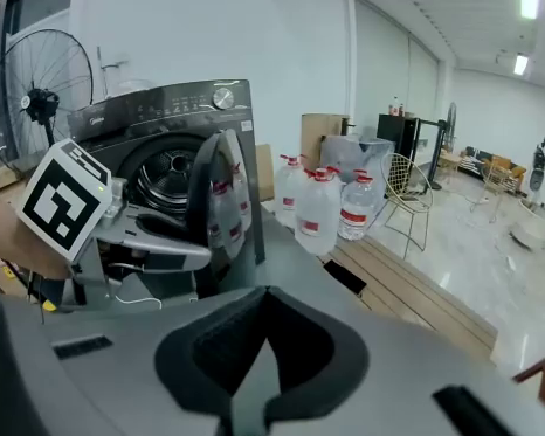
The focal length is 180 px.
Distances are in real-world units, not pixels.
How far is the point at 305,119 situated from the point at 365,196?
87.2 centimetres

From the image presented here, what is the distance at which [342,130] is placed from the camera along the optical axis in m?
1.63

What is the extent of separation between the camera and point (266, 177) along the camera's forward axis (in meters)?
1.52

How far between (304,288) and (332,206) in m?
0.46

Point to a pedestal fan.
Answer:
(41, 94)

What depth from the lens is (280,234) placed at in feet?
3.85

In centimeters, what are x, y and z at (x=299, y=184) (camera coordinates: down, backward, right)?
(-23.1, -118.5, 18.9)

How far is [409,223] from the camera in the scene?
1659mm

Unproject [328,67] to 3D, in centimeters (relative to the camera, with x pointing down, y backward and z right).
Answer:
(-140.3, -128.0, 53.5)

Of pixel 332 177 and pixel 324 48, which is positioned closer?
pixel 332 177

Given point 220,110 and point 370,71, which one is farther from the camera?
point 370,71

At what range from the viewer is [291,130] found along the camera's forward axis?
1.45 m

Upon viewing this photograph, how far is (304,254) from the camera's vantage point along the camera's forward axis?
1.03 meters

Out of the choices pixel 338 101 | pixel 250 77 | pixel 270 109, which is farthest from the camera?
pixel 338 101

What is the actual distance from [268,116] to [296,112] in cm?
28.1

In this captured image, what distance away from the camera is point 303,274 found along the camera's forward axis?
2.977ft

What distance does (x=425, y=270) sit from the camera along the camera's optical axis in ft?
3.76

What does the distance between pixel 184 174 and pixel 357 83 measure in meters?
2.25
